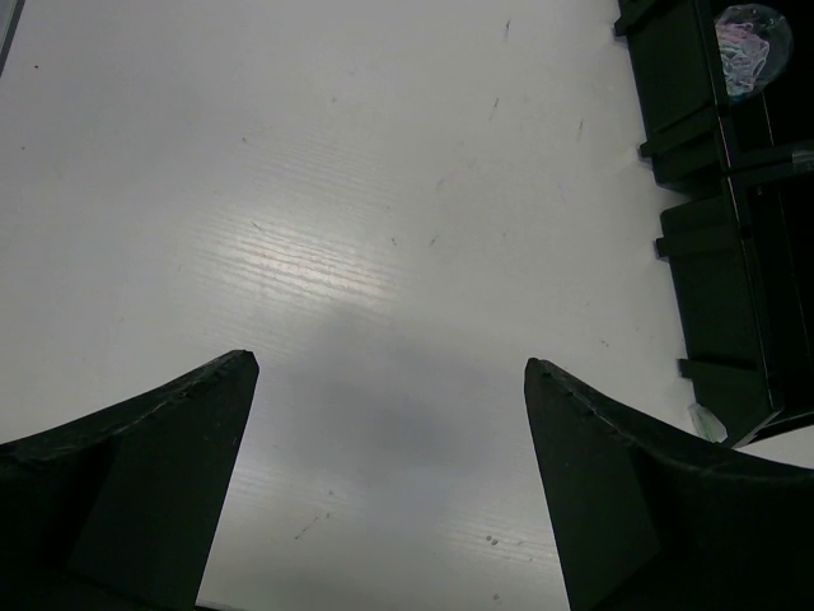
What's the camera's distance to the glittery roll at pixel (751, 46)?
A) 32.0 centimetres
B) 20.0 centimetres
Answer:
A
Is the glittery roll at pixel (751, 46) left or right of the gripper, and by how much?
A) 22.7 centimetres to the left
B) 22.7 centimetres to the right
Answer:
B
